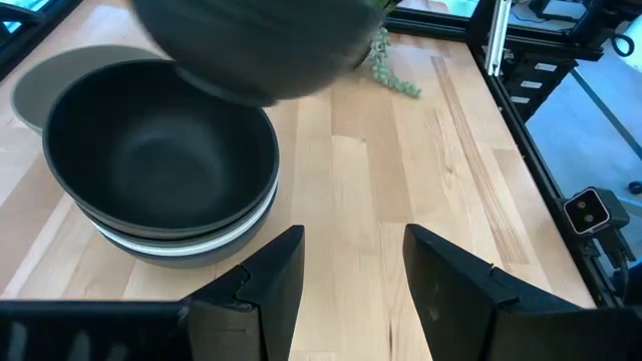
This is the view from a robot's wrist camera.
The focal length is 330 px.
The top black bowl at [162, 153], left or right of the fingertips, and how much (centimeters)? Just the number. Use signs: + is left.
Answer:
+15.0
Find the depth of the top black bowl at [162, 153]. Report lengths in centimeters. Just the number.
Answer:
27.8
